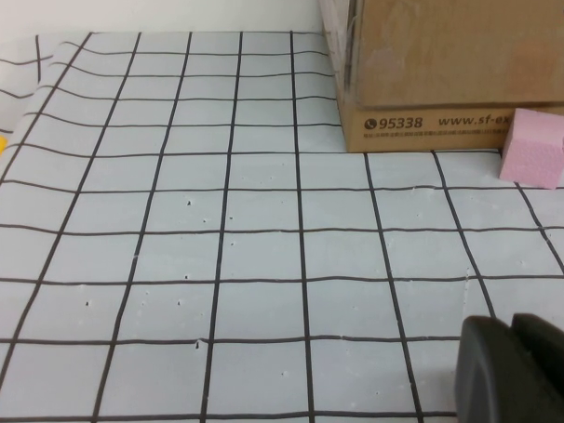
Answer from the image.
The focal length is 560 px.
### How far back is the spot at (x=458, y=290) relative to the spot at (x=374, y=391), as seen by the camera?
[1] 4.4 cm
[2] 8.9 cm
1

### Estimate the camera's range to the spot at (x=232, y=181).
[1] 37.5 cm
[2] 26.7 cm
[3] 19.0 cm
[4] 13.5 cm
1

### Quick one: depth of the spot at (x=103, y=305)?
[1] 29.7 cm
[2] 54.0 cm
1

